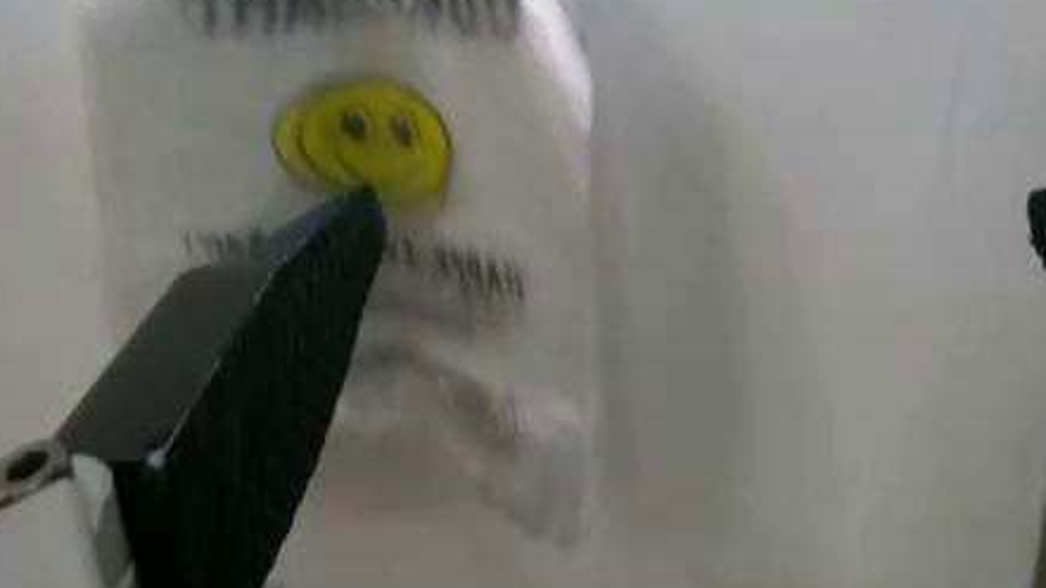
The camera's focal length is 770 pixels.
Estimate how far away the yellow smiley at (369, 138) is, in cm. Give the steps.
Actual span: about 11.5 cm
Opposite edges: (280, 114), (449, 160)
Span in pixels = sqrt((449 - 280)^2 + (160 - 114)^2) = 175 px
Distance = focal length * actual span / span in pixels = 770 * 11.5 / 175 = 50.6 cm
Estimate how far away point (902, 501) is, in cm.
61.1
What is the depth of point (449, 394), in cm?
50.9
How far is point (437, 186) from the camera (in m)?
0.481
